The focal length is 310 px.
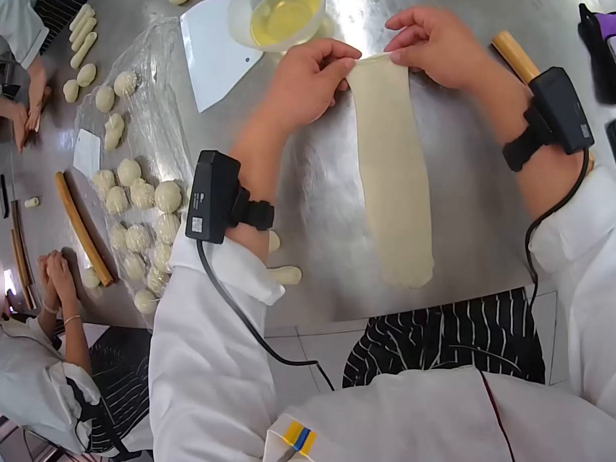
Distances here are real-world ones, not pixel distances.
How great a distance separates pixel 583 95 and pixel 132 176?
0.686m

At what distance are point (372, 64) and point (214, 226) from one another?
23.9 cm

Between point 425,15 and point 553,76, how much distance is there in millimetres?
146

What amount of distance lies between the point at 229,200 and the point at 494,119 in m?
0.244

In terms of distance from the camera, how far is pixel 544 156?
0.200m

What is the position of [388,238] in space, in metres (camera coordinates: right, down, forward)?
(0.099, 0.009, 0.372)

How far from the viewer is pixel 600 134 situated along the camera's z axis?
0.263m

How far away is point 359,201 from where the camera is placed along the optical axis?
0.377 metres

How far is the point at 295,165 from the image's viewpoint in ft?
1.301

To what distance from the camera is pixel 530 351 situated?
363 millimetres

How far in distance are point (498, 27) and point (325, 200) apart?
328mm

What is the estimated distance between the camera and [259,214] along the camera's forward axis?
0.285 m

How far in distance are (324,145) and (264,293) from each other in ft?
0.663

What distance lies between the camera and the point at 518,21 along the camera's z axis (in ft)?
0.870

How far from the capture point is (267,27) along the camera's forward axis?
0.345 meters

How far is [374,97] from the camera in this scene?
321 millimetres

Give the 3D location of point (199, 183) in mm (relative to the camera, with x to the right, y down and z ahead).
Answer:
(-87, -35, 233)

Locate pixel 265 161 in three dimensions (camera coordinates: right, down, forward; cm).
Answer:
(-4.1, -6.3, 28.1)
